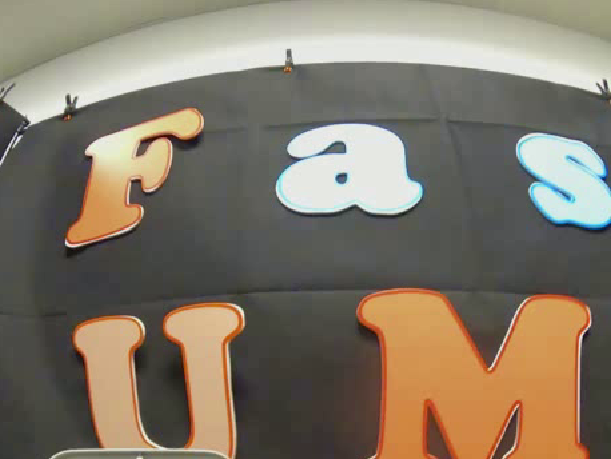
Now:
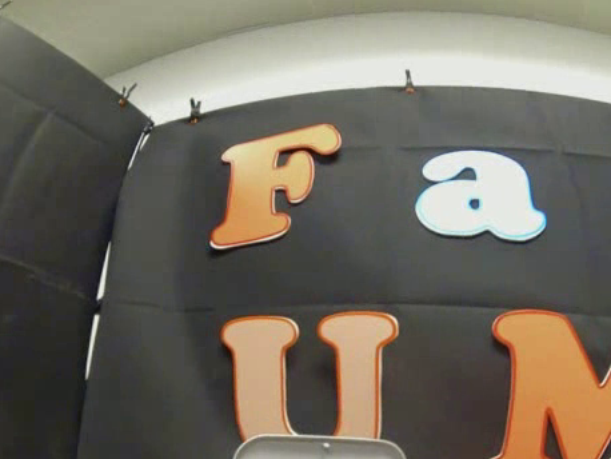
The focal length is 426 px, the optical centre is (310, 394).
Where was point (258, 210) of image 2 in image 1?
[112, 203]
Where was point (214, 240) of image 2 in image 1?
[68, 239]
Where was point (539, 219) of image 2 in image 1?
[414, 190]
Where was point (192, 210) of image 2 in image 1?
[54, 209]
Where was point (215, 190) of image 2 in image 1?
[76, 186]
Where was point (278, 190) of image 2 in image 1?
[134, 180]
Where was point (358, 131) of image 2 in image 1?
[224, 113]
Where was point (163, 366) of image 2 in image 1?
[18, 376]
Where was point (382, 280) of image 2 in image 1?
[237, 268]
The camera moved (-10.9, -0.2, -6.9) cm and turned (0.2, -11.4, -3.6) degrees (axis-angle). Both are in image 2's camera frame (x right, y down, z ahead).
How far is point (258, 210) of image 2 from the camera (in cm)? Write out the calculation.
In image 1: (112, 203)
Lens distortion: too large to triangulate
Estimated depth ~ 89.1 cm
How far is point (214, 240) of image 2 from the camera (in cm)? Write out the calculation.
In image 1: (68, 239)
Lens distortion: too large to triangulate
Estimated depth ~ 91.8 cm
